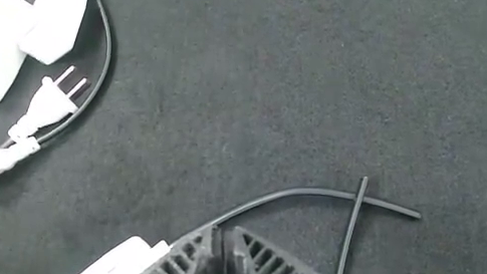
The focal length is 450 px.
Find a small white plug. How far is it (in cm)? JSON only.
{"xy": [50, 105], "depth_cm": 25.5}
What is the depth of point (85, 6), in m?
0.28
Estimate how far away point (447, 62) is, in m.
0.24
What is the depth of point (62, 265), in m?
0.23
